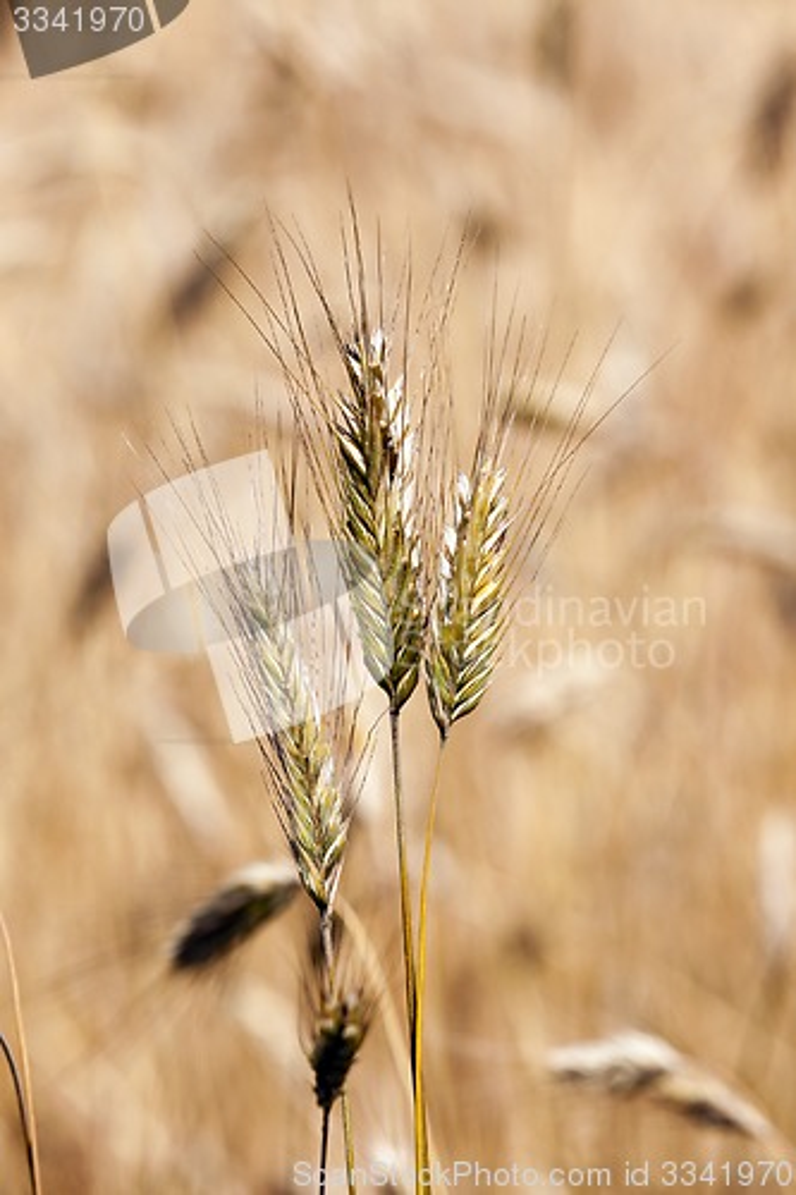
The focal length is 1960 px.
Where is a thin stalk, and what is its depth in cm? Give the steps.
Position in the image: (405, 868)
Edge pixels: (395, 711), (409, 1050)
Apparent size = sqrt((409 - 395)**2 + (1050 - 711)**2) = 339 px
Actual size ~ 7.2 cm
Depth = focal length * actual size / apparent size = 1960 * 7.2 / 339 = 41.6 cm
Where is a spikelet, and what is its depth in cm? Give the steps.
Position in the image: (381, 517)
Edge pixels: (362, 335), (395, 708)
Apparent size = sqrt((395 - 362)**2 + (708 - 335)**2) = 374 px
Actual size ~ 8.1 cm
Depth = focal length * actual size / apparent size = 1960 * 8.1 / 374 = 42.4 cm
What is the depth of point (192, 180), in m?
0.568
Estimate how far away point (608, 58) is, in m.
0.579
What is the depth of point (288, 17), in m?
0.566
